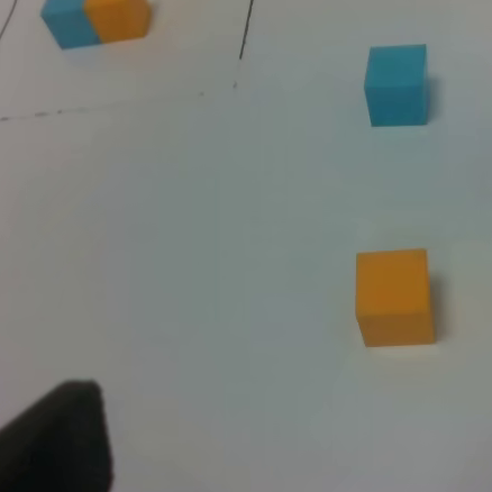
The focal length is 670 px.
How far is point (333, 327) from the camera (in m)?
0.396
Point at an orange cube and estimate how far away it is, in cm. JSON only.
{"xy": [395, 295], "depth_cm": 36.2}
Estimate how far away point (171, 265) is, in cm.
44.6
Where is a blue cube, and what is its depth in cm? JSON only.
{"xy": [398, 85], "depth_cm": 45.5}
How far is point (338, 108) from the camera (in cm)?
50.9
